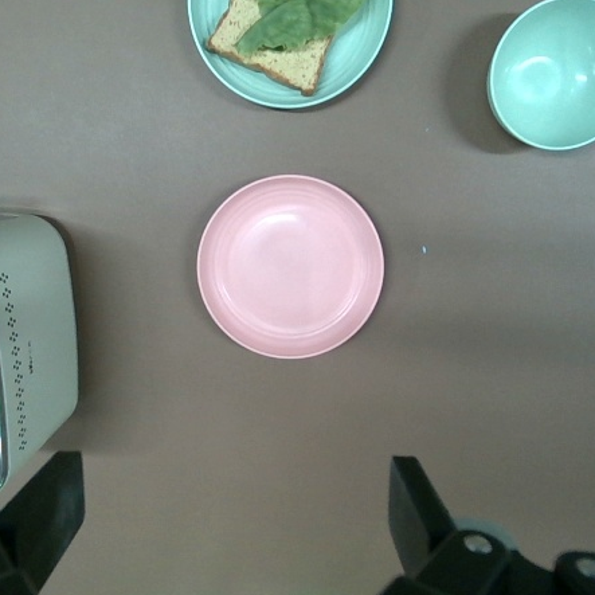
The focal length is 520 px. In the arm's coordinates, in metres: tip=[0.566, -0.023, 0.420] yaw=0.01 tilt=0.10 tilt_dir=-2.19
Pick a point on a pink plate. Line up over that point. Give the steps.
Pink plate: pixel (290, 267)
Spot straight below the gripper: (282, 280)
Offset right in the picture ~ 0.009 m
Offset up in the picture ~ 0.014 m
Picture right, in the arm's axes = (cos(yaw), sin(yaw)) = (cos(0.01), sin(0.01)) = (1.000, 0.010)
Picture up, in the arm's axes = (-sin(yaw), cos(yaw)) = (-0.010, 1.000)
Move = offset right * picture right + offset up * picture up = 0.009 * (1.000, 0.010) + 0.014 * (-0.010, 1.000) = (0.009, 0.014) m
Target = tip + move = (0.566, -0.023) + (0.009, 0.014) = (0.575, -0.009) m
Length of the move = sqrt(0.009**2 + 0.014**2) = 0.017 m
Lined up before the move (within 0.02 m)? 0.017 < 0.02, so yes
